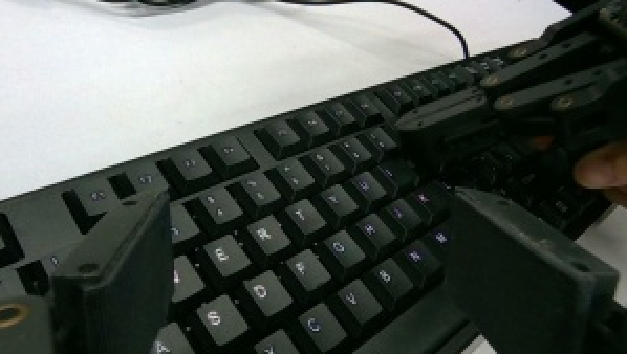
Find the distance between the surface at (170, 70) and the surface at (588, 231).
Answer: They're about 254 mm apart.
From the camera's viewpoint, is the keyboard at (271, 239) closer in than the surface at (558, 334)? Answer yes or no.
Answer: No
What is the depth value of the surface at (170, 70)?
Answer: Approximately 246 mm.
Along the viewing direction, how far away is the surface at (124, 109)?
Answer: 215 mm.
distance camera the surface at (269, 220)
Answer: It's about 172 mm away.
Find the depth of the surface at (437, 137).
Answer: It's 215 mm away.
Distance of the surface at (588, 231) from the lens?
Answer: Approximately 274 mm.
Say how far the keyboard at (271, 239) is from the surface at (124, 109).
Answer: It's about 106 mm.
